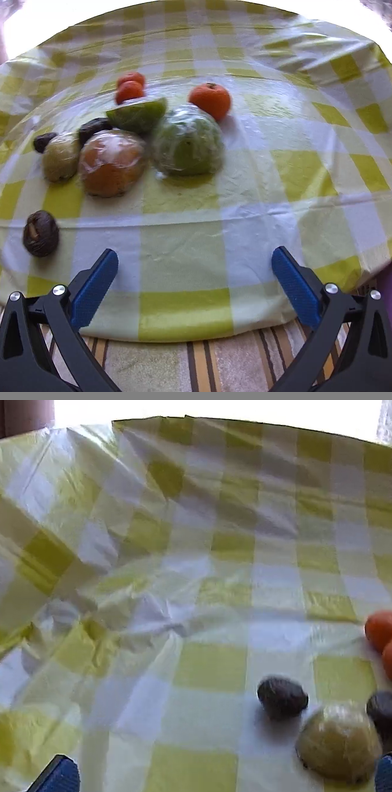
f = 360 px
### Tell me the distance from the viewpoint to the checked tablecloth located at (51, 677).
That's 26.1 centimeters.

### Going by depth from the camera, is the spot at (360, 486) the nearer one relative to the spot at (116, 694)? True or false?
False

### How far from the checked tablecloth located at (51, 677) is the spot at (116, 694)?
About 5.5 centimeters, straight-line.

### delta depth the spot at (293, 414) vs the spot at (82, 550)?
The spot at (293, 414) is farther by 18.7 centimeters.

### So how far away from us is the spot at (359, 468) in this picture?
That's 52.3 centimeters.

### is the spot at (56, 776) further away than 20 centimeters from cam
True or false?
False

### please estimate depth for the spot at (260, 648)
Maybe 31.0 centimeters.

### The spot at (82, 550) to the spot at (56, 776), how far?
The distance is about 33.0 centimeters.

